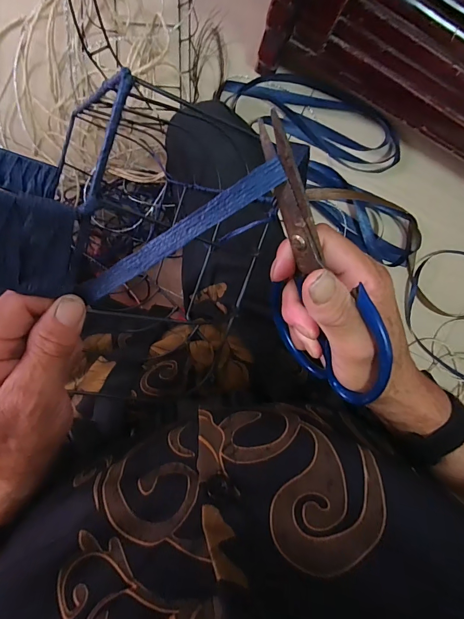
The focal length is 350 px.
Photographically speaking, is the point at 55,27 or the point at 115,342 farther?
the point at 55,27

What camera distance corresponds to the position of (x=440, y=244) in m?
0.91

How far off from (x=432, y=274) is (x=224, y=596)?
97.1 cm

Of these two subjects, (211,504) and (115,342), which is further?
(115,342)

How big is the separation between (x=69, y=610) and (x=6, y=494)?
0.261ft

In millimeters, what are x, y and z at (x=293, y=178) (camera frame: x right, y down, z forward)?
(32, -68, 185)

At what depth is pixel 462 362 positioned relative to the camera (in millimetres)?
950

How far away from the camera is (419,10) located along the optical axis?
21.77 inches

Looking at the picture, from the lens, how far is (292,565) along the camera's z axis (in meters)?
0.15

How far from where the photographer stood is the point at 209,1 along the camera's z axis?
79.7cm

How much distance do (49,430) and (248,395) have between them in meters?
0.15

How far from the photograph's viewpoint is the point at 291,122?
817 millimetres

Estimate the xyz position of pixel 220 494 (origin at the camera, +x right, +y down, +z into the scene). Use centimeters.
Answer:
(-0.6, 9.4, 18.1)

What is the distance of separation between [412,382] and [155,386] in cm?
19.8

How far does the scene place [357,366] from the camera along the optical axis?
20.5 centimetres

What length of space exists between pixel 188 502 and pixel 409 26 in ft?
2.44

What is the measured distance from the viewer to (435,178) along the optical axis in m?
0.88

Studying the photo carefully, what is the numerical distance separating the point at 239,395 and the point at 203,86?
2.590 ft

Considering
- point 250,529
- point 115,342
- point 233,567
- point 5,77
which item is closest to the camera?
point 233,567

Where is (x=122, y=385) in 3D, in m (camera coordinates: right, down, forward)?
(-0.098, 0.068, 0.319)

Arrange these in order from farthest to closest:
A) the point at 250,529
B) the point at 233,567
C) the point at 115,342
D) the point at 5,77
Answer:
1. the point at 5,77
2. the point at 115,342
3. the point at 250,529
4. the point at 233,567

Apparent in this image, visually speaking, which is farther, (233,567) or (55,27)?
(55,27)

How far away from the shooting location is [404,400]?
22.9cm
